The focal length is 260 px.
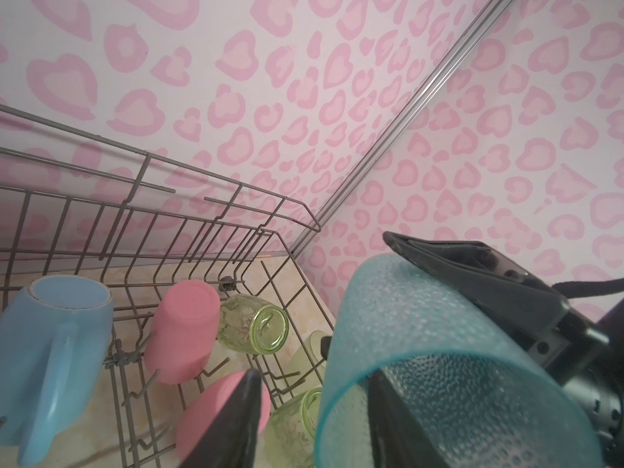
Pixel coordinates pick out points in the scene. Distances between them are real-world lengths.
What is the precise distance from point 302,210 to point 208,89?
0.424 m

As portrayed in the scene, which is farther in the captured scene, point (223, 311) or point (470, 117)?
point (470, 117)

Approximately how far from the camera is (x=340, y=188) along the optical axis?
79.9 cm

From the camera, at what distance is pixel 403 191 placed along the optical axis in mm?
738

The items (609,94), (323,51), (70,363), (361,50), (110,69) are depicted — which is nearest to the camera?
(70,363)

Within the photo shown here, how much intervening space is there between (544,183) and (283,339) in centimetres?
65.0

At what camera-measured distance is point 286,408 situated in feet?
1.150

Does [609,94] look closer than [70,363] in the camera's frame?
No

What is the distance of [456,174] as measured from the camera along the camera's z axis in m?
0.673

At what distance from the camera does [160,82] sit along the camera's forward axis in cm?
33.1

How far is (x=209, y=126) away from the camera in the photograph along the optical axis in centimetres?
41.2

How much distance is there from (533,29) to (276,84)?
62.5 centimetres

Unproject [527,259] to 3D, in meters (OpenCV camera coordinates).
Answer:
(0.494, 0.056, 0.599)

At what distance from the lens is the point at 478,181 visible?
2.128 feet

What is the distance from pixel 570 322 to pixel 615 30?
0.776m

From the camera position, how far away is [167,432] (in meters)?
0.322

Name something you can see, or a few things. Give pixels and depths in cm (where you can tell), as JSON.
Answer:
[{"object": "teal tumbler", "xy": [454, 348]}, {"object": "blue mug", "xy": [9, 344], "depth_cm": 19.1}, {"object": "dish rack", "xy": [130, 211]}, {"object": "pink tumbler", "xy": [185, 328], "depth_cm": 27.6}, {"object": "upended light-blue mug", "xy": [41, 356], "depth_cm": 19.3}]

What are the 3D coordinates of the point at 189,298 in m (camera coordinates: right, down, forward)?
(-0.137, 0.068, 0.292)
